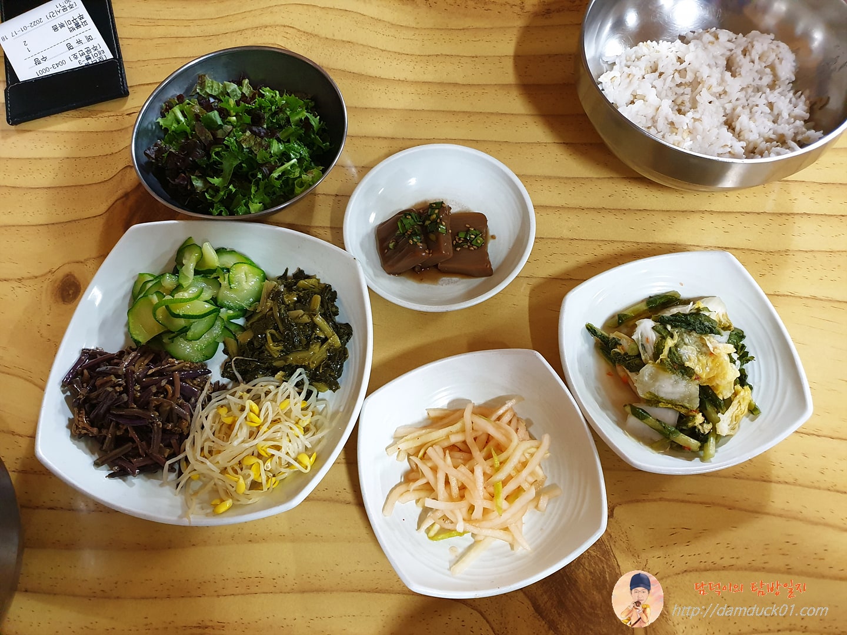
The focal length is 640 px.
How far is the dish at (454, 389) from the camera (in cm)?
40.1
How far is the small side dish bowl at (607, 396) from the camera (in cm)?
42.2
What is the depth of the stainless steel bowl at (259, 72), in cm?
49.1
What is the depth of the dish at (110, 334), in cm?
43.0
